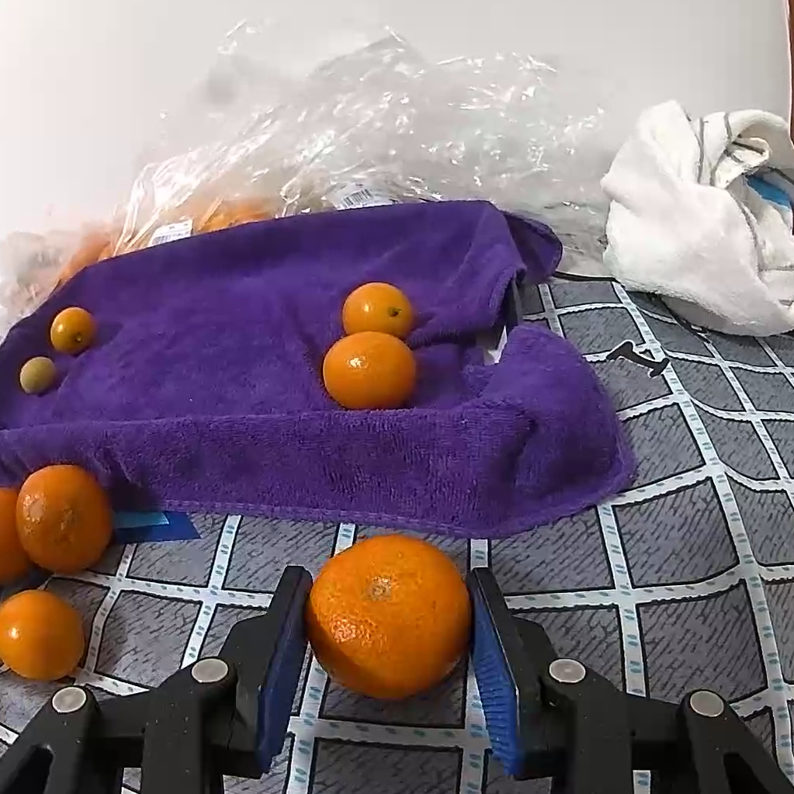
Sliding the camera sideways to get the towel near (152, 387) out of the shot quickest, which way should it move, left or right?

Right

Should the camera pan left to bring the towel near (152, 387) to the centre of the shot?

Yes

